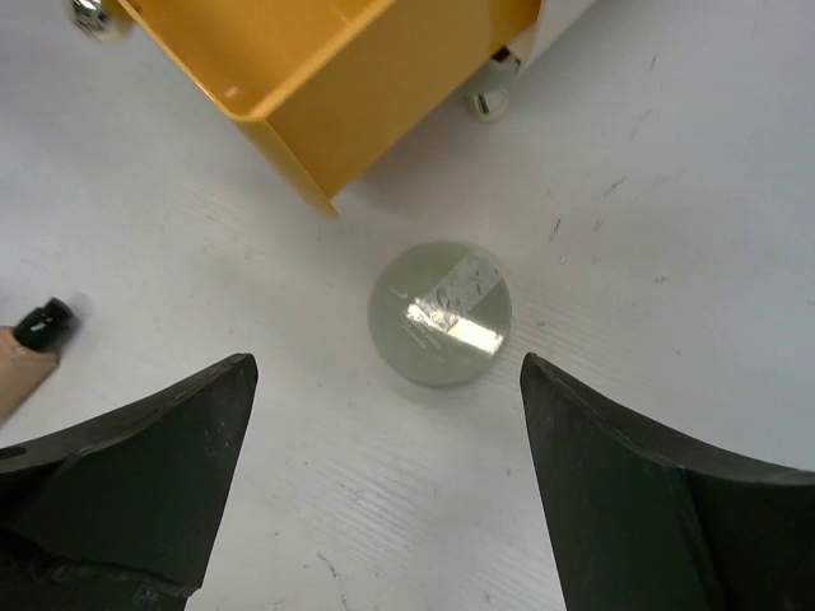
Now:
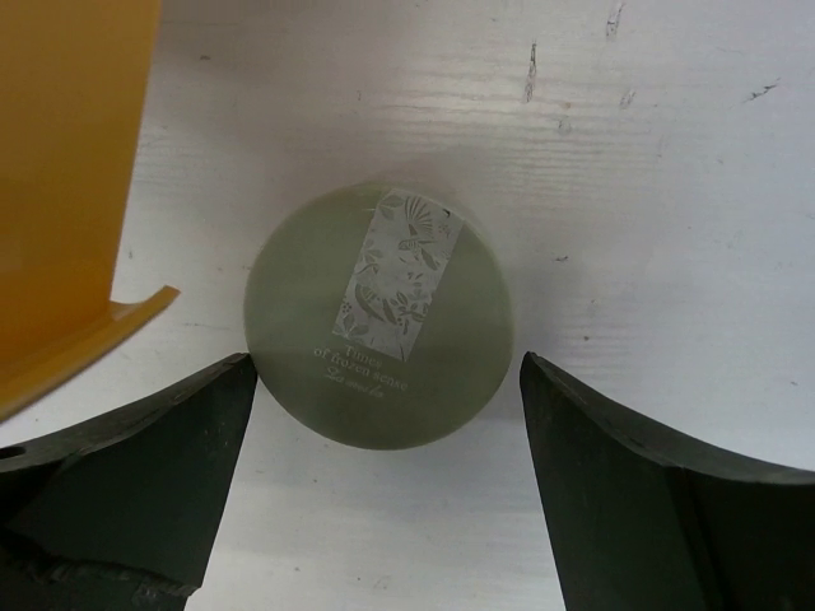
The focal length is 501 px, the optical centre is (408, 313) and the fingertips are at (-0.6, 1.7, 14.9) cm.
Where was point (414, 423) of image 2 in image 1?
[429, 367]
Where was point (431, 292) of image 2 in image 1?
[472, 305]
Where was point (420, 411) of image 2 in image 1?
[437, 363]
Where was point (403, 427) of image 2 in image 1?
[423, 367]
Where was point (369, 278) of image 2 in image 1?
[446, 286]
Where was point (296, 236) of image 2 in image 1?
[422, 255]
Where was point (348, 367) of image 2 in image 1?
[415, 325]
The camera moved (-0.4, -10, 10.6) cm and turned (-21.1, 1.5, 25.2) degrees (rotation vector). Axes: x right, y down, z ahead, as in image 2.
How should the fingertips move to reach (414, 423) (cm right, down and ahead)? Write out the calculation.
In image 1: (429, 367)
Lens distortion: small
With the camera's turn undone = (429, 367) rotated by (21.1, -1.5, -25.2) degrees = (397, 174)
Shift in y = 174 - 423 = -249 px
Pixels from centre = 174 - 313 = -139 px
Depth = (focal length * move down - pixels from centre * move ahead) / shift = (501 * (-10) - (-139) * 10.6) / (-249) = (-5010 - (-1473.4)) / (-249) = -3536.6 / (-249) = 14.2 cm
Right of the camera = (x - centre x) * depth / focal length = (414 - 408) * 14.2 / 501 = 0.2 cm
Down from the camera = (y - centre y) * depth / focal length = (423 - 313) * 14.2 / 501 = 3.1 cm
Offset = (right, down, depth) - fingertips = (0.2, 3.1, 14.2) - (-0.6, 1.7, 14.9) = (0.8, 1.4, -0.7) cm
Would the fingertips close on that exact spot? yes
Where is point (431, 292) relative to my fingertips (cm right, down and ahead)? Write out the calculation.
In image 1: (472, 305)
Lens distortion: small
With the camera's turn undone = (472, 305) rotated by (21.1, -1.5, -25.2) degrees = (411, 90)
Shift in y = 90 - 292 = -202 px
Pixels from centre = 90 - 313 = -223 px
Depth = (focal length * move down - pixels from centre * move ahead) / shift = (501 * (-10) - (-223) * 10.6) / (-202) = (-5010 - (-2363.8)) / (-202) = -2646.2 / (-202) = 13.1 cm
Right of the camera = (x - centre x) * depth / focal length = (431 - 408) * 13.1 / 501 = 0.6 cm
Down from the camera = (y - centre y) * depth / focal length = (292 - 313) * 13.1 / 501 = -0.5 cm
Offset = (right, down, depth) - fingertips = (0.6, -0.5, 13.1) - (-0.6, 1.7, 14.9) = (1.2, -2.2, -1.8) cm
Would the fingertips close on that exact spot? no
